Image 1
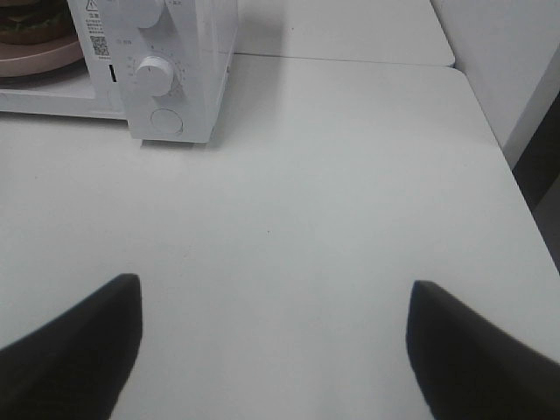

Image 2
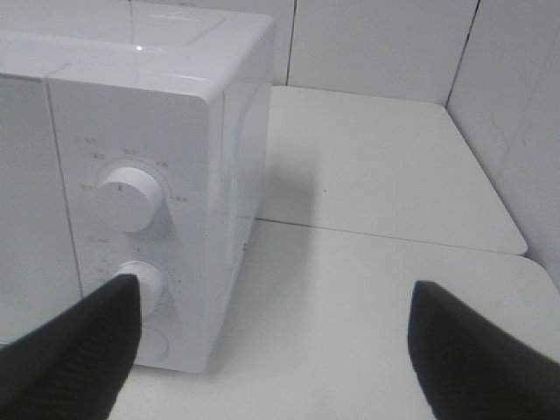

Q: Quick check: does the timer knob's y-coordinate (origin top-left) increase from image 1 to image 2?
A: Yes
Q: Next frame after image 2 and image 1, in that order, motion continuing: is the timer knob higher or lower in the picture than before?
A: Higher
